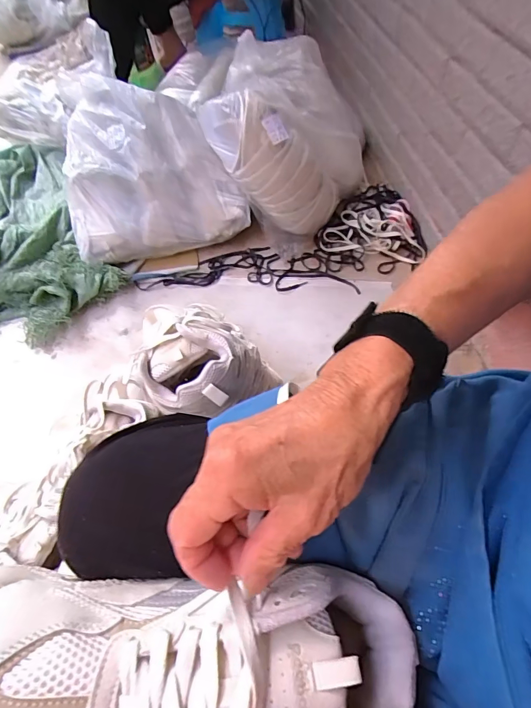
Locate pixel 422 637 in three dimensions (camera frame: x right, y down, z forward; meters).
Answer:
(0.095, 0.171, 0.245)

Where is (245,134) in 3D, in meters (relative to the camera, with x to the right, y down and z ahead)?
(-0.043, -0.461, 0.852)

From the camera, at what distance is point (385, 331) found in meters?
0.212

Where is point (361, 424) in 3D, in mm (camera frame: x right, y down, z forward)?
(45, 33, 189)

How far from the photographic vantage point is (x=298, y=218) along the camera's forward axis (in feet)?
3.029

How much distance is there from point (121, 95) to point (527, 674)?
113.5 centimetres

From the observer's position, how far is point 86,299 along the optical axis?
0.910 m

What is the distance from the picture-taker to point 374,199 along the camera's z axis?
3.350ft

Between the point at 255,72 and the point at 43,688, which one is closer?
the point at 43,688

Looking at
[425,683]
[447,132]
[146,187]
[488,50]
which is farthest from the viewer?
[146,187]

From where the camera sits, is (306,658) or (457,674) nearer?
(306,658)

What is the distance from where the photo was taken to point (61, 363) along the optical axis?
85.6 centimetres

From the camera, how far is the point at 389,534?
26.2cm

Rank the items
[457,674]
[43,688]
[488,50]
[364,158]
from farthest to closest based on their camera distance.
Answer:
[364,158] > [488,50] > [457,674] > [43,688]

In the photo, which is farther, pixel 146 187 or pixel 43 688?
pixel 146 187

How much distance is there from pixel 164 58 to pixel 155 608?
2001 millimetres

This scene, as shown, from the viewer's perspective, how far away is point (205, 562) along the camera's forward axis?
0.200 meters

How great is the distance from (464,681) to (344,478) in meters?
0.145

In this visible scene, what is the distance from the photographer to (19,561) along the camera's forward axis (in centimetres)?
49.0

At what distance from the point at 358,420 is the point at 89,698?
175 mm

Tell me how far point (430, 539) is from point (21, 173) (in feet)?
4.768

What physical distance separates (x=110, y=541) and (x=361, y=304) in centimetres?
72.7

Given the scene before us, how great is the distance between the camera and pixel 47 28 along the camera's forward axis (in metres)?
1.943
